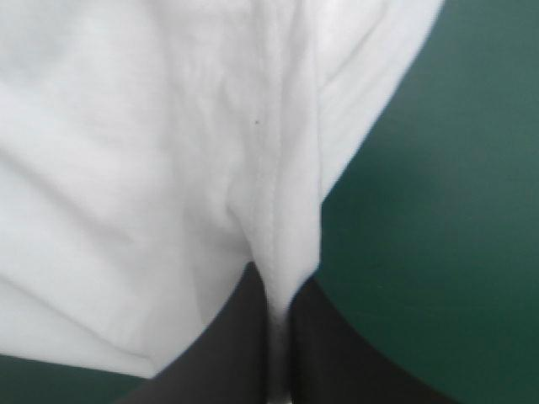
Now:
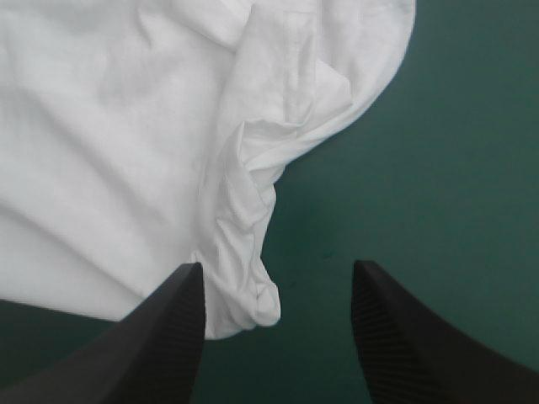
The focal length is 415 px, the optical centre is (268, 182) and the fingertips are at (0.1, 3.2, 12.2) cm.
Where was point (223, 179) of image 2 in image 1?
[203, 168]
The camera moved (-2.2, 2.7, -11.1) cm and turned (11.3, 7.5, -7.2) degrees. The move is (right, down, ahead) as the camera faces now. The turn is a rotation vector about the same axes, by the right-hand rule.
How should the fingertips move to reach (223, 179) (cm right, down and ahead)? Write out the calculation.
Match in image 1: (203, 168)
Lens distortion: small
With the camera's turn undone = (203, 168) rotated by (-11.3, -7.5, 7.2) degrees = (142, 239)
Shift in x = 142 − 223 = -81 px
Pixels from centre = 142 − 268 = -126 px
Depth = (focal length × move right − pixels from centre × move ahead) / shift = (415 × (-2.2) − (-126) × (-11.1)) / (-81) = (-913 − 1398.6) / (-81) = -2311.6 / (-81) = 28.5 cm
Right of the camera = (x − centre x) × depth / focal length = (223 − 268) × 28.5 / 415 = -3.1 cm
Down from the camera = (y − centre y) × depth / focal length = (179 − 182) × 28.5 / 415 = -0.2 cm
From the fingertips = (right, down, depth) − fingertips = (-3.1, -0.2, 28.5) − (0.1, 3.2, 12.2) = (-3.2, -3.4, 16.3) cm
Between the fingers? no
